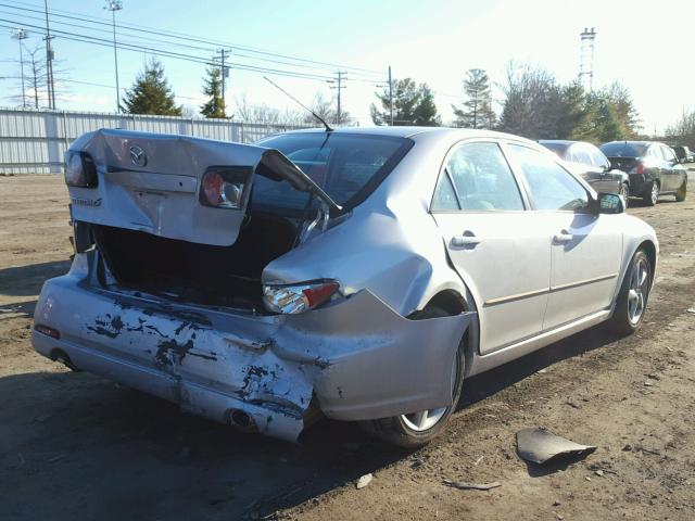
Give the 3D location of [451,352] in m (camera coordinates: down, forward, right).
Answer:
(0.45, 3.30, 0.51)

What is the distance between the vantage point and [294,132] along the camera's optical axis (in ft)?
15.1

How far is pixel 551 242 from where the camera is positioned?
4375 millimetres

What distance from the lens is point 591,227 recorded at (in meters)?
4.93

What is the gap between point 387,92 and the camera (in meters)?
67.6

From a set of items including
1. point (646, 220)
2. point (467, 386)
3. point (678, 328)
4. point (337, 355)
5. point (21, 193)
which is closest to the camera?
point (337, 355)

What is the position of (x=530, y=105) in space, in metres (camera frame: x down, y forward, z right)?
(-13.33, 57.88, 15.76)

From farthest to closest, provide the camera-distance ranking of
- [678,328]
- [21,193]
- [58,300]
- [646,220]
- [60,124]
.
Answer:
[60,124] → [21,193] → [646,220] → [678,328] → [58,300]

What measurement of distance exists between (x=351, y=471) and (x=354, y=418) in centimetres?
44

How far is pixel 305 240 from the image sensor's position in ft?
10.2

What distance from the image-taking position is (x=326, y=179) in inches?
147

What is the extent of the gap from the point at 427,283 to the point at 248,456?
1302mm

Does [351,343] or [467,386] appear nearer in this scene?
[351,343]

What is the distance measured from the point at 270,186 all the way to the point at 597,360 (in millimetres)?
3052

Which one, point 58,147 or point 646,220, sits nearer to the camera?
point 646,220

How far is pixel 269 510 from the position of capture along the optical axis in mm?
2967

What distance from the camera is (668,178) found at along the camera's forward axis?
18984mm

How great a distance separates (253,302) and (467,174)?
155 cm

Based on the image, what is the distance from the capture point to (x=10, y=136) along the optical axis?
3031 centimetres

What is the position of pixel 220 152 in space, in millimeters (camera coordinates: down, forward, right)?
(-479, 2980, -561)

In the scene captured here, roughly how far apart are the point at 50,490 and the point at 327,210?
1822 millimetres

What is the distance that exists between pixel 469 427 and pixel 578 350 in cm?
196

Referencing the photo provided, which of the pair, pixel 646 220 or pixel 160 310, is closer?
pixel 160 310
